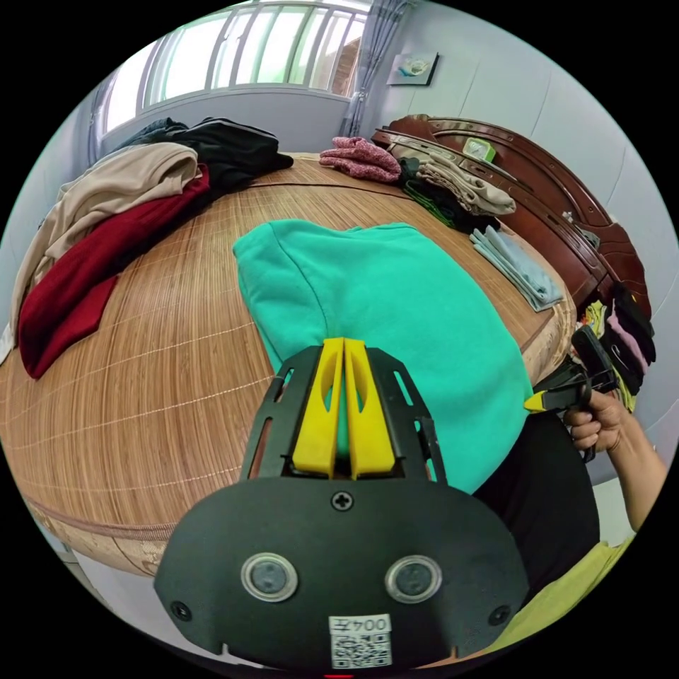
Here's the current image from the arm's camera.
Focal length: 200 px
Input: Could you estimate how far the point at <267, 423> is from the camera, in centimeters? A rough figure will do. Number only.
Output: 7
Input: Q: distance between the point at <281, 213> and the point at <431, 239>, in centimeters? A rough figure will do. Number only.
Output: 38
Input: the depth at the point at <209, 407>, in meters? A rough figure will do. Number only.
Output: 0.15
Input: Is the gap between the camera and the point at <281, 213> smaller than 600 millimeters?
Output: Yes
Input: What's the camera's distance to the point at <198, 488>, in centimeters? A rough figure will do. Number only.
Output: 11
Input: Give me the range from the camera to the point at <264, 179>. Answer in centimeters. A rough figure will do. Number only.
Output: 51
